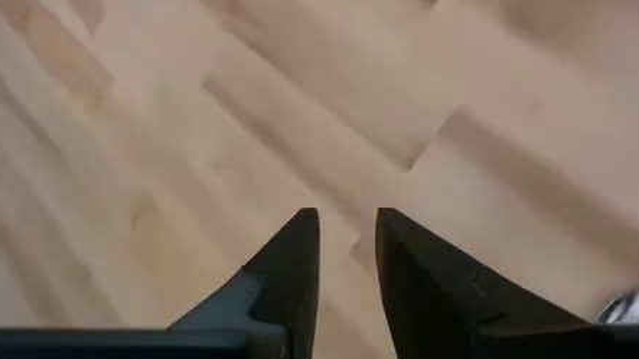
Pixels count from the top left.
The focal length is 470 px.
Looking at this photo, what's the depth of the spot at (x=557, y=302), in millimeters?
Approximately 220 mm.
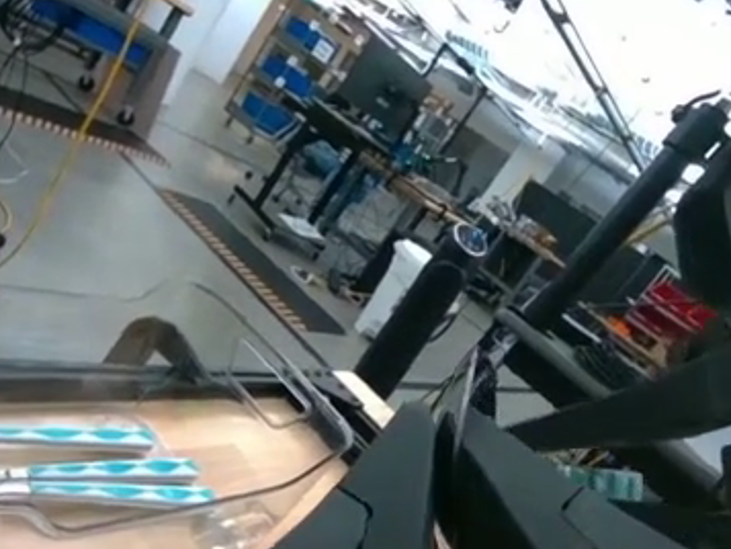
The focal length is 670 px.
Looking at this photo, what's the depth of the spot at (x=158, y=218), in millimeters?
Approximately 3698 mm.
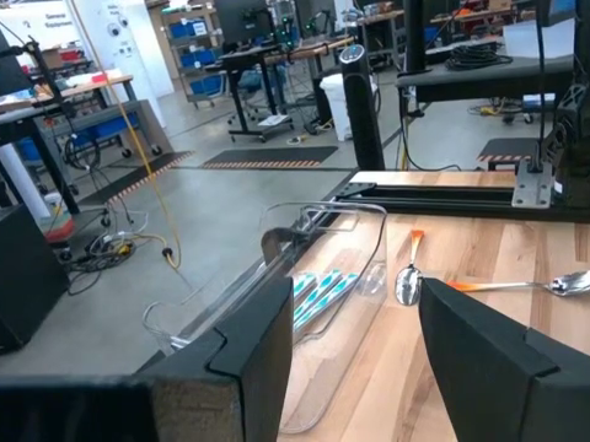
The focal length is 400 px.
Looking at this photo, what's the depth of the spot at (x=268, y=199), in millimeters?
Approximately 3174 mm.
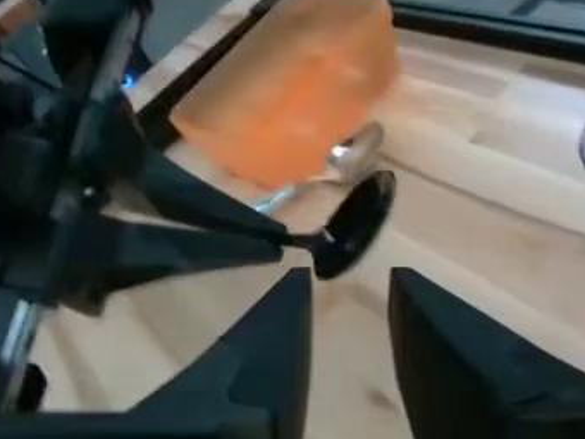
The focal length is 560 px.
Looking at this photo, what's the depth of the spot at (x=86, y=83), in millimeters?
Approximately 202 mm.
